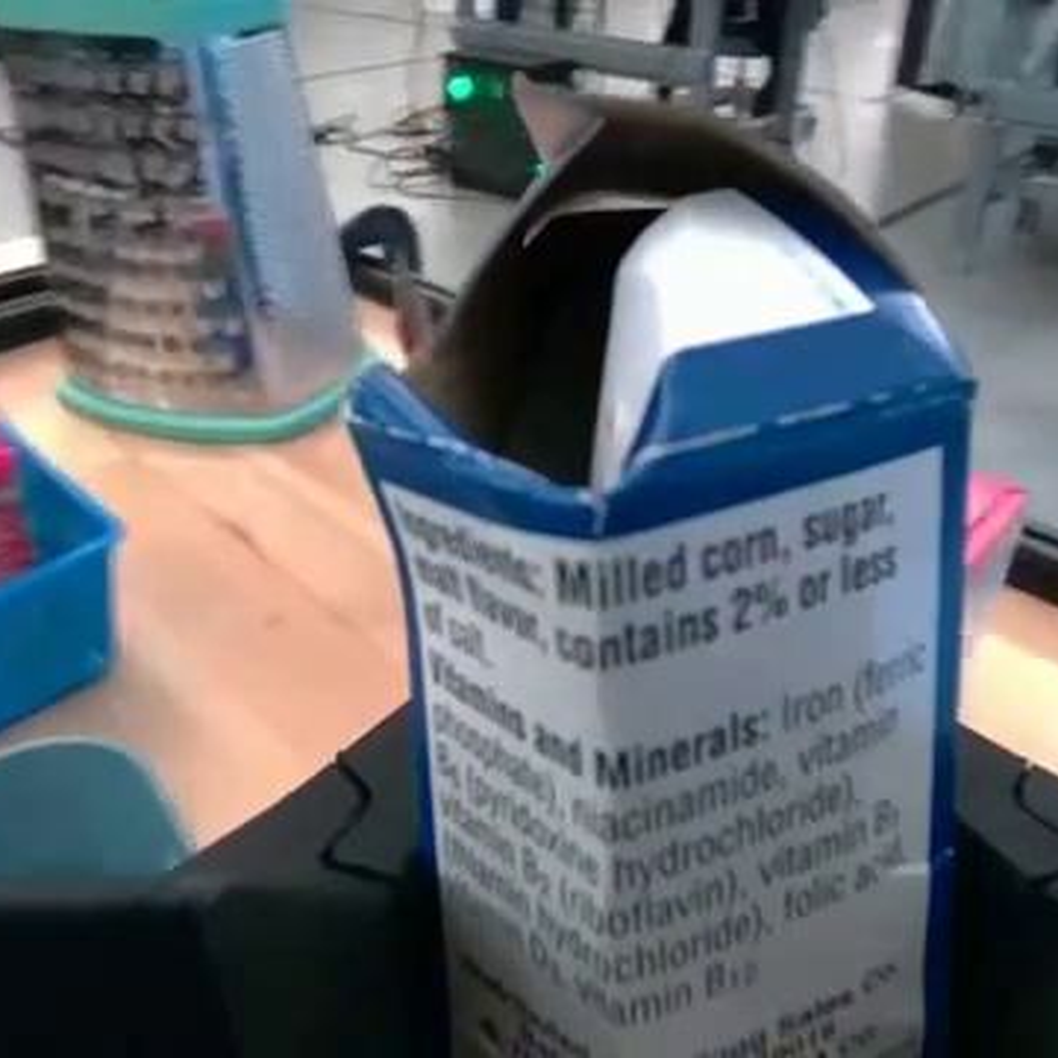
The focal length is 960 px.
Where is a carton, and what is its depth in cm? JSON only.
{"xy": [686, 621], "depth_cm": 5.0}
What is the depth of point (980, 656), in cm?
33.8
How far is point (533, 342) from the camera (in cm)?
7.3
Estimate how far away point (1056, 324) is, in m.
2.649
